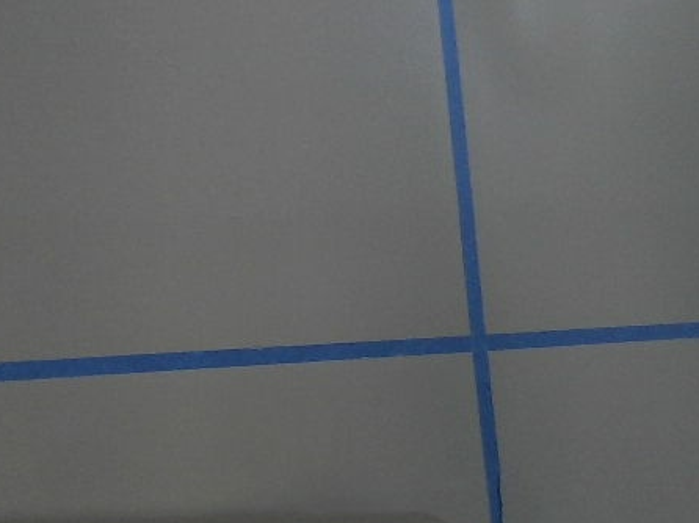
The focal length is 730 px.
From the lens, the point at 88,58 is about 41.5 cm away.
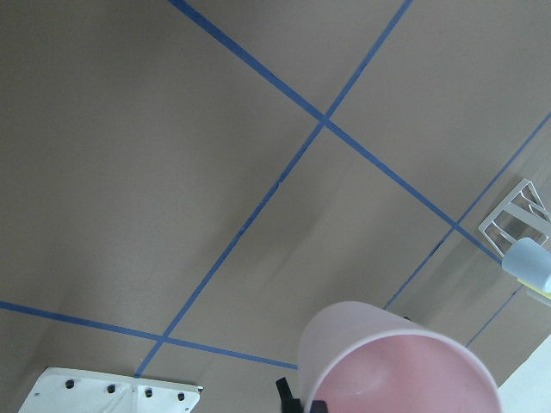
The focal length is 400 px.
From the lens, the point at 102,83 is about 39.8 cm away.
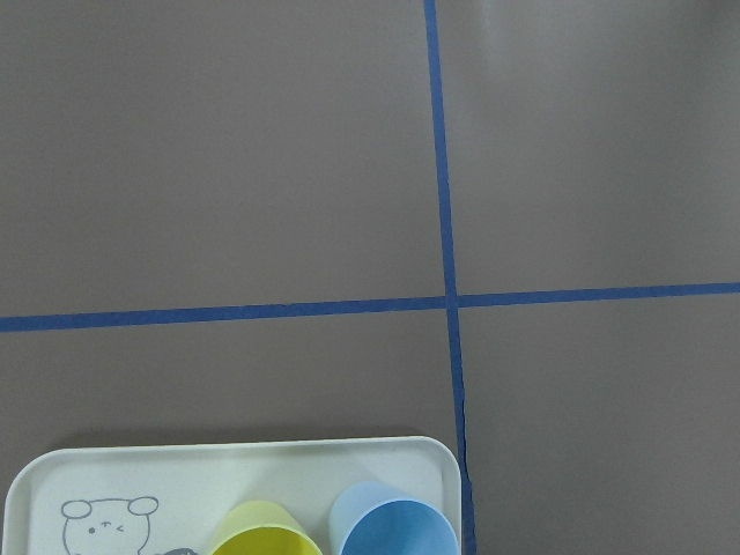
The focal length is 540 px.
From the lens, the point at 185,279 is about 38.8 cm away.
